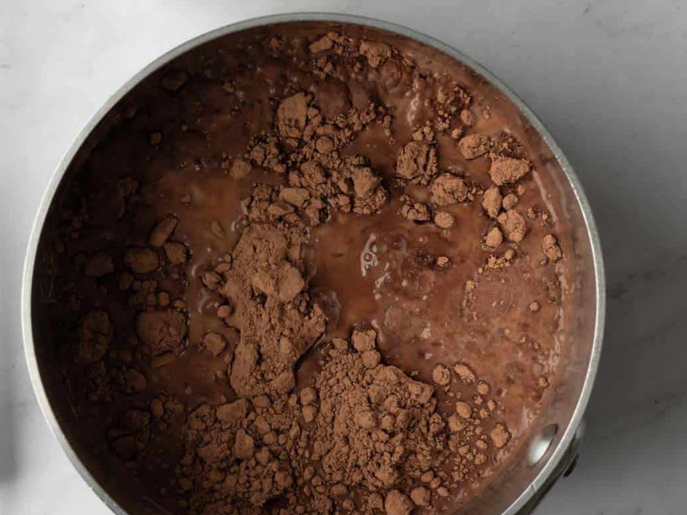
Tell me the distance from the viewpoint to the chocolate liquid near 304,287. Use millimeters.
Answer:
405 millimeters
